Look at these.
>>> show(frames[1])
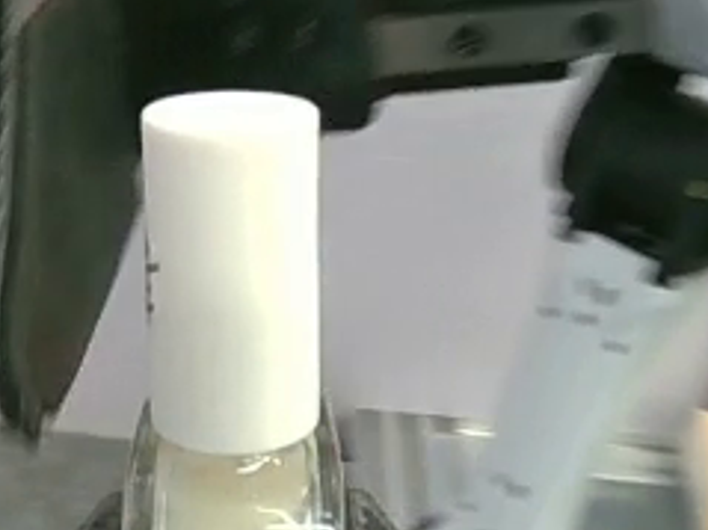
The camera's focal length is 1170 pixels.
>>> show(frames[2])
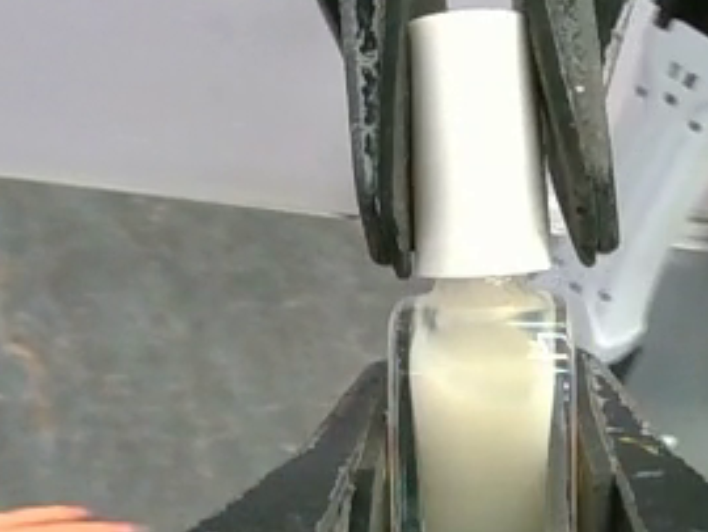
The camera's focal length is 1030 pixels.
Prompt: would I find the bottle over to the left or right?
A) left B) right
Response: B

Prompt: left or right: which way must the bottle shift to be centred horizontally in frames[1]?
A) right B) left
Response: A

